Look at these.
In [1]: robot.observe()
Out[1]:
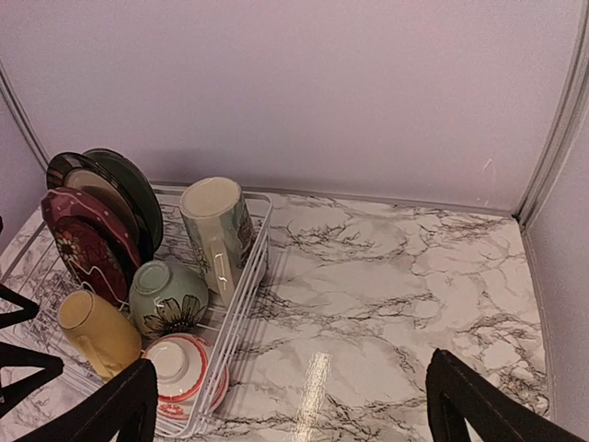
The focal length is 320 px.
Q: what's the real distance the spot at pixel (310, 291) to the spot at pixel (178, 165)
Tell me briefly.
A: Approximately 0.392 m.
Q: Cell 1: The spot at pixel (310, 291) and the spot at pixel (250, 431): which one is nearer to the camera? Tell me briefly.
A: The spot at pixel (250, 431) is nearer the lens.
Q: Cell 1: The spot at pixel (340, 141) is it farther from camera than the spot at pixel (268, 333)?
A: Yes
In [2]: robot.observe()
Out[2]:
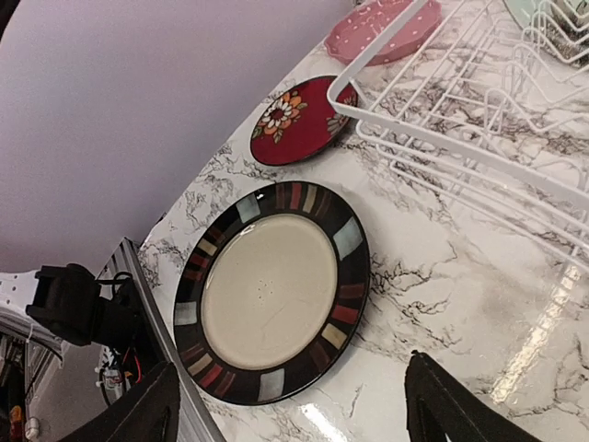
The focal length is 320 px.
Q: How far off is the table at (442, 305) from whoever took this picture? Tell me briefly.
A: That's 0.222 m.
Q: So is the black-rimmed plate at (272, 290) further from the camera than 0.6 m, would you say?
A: No
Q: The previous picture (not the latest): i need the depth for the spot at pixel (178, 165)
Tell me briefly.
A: About 0.635 m from the camera.
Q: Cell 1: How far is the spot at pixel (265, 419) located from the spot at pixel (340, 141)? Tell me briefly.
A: Somewhere around 0.422 m.
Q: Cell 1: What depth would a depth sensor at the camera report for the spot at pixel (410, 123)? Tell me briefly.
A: The camera is 0.447 m from the spot at pixel (410, 123).
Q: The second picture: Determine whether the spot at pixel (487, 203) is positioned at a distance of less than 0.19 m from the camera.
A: No
